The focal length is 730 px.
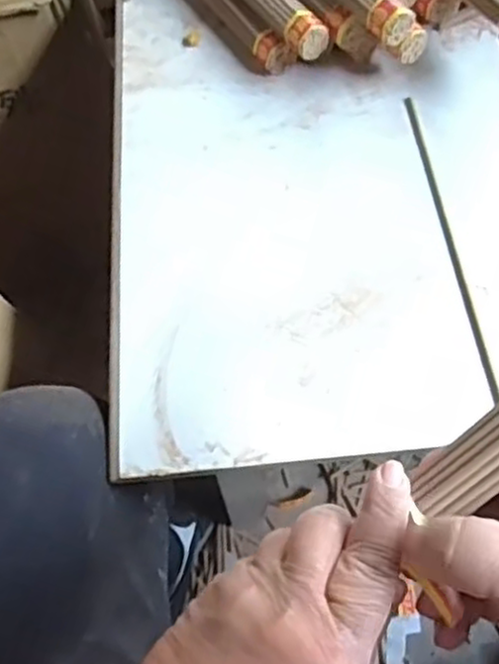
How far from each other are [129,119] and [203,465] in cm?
27.3

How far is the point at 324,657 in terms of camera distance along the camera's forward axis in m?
0.226

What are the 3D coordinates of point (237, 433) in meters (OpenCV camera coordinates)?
(-0.007, 0.060, 0.432)

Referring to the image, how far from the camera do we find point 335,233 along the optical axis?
0.494m

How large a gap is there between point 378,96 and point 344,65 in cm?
3.9

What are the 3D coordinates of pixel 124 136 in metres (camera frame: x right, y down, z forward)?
(-0.090, -0.142, 0.545)

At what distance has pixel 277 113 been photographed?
547mm

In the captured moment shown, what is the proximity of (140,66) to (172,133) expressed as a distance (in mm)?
72

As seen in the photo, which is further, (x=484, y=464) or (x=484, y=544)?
(x=484, y=464)

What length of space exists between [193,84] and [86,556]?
354 mm

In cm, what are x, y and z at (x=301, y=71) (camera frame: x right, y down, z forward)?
(4.0, -19.7, 56.2)

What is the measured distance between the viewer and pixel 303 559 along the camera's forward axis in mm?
250

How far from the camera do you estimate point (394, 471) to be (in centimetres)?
26.5

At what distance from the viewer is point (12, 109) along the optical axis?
0.773m

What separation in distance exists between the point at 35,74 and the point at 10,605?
547 mm

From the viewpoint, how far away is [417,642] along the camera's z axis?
75.2 cm

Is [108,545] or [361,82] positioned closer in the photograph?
[108,545]

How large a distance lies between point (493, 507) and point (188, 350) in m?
0.243

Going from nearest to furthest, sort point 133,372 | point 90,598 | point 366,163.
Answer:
point 90,598 < point 133,372 < point 366,163

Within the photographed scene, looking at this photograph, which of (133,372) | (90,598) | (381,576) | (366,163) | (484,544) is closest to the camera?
(484,544)

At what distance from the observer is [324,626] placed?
23.3 centimetres

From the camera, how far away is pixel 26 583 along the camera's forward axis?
15.47 inches

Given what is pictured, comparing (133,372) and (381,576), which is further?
(133,372)
